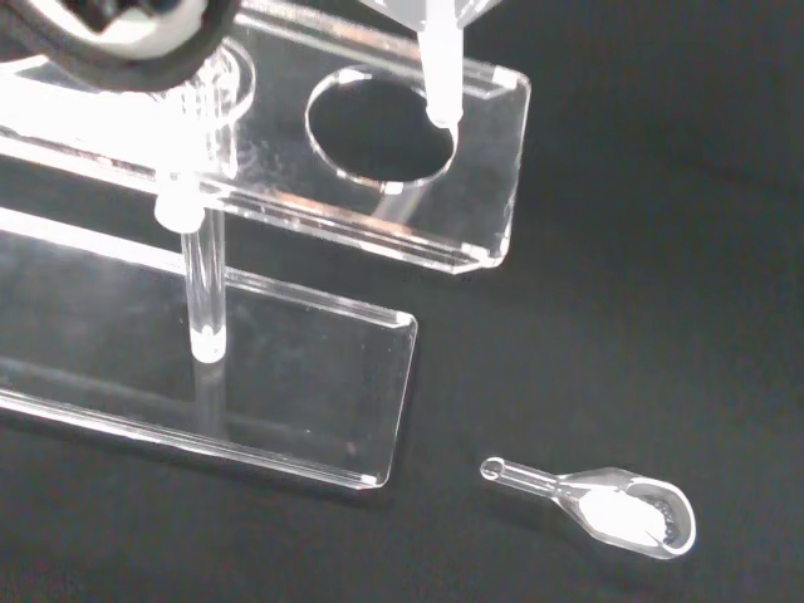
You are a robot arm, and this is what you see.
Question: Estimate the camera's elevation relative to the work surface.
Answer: about 357mm

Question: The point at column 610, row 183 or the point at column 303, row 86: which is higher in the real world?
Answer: the point at column 303, row 86

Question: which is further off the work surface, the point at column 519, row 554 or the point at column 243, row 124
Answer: the point at column 243, row 124

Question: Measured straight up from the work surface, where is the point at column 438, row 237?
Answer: about 186mm

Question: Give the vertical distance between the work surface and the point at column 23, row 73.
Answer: about 187mm

